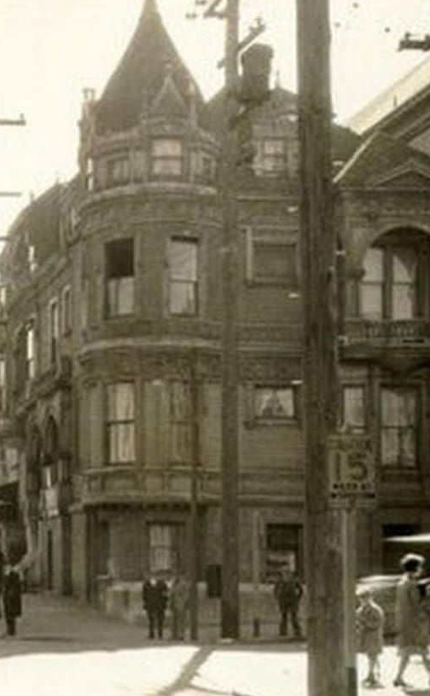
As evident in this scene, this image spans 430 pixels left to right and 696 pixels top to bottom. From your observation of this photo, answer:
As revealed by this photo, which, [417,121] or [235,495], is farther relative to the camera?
[417,121]

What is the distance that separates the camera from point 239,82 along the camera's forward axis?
97.3 ft

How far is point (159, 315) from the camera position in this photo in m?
41.5

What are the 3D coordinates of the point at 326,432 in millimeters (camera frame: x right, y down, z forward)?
(1146, 865, 17076)

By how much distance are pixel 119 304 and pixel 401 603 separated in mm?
23041

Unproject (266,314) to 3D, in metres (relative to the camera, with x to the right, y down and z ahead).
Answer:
(1.34, -0.88, 43.15)

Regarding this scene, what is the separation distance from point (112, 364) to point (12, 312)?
621 inches

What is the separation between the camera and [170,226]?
41.5 meters

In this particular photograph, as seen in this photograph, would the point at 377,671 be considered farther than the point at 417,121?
No

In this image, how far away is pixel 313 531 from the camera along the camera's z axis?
16.9 metres

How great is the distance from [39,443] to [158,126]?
13.0 meters

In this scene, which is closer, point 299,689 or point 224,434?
point 299,689

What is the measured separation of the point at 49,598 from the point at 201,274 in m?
10.2

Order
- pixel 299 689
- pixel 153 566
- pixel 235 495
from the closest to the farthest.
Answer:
pixel 299 689 → pixel 235 495 → pixel 153 566

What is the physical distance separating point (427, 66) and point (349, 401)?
12.9 m

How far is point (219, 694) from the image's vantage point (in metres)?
19.3

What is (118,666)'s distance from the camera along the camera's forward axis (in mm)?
23947

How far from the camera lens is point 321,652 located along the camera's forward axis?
1682cm

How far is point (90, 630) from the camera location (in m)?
33.9

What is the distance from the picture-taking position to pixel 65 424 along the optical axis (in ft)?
151

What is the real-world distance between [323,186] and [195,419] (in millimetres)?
14423

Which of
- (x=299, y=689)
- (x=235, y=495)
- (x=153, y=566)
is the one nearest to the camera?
(x=299, y=689)

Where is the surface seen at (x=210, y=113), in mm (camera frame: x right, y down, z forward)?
(-125, -6250, 44230)
